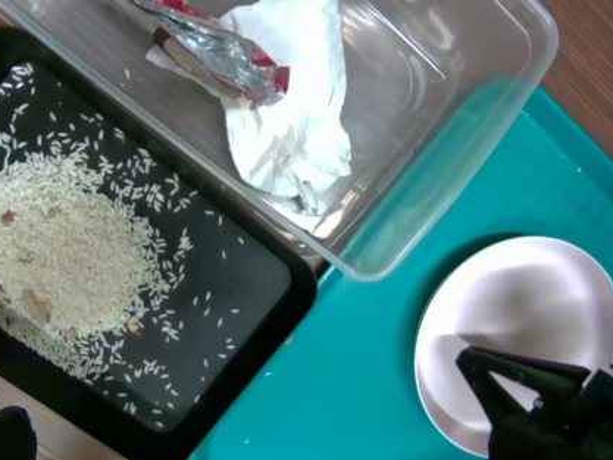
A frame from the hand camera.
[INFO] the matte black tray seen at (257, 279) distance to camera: 36.5 cm
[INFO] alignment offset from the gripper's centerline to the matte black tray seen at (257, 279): 0.5 cm left; 9.8 cm down
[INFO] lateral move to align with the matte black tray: 0.5 cm left
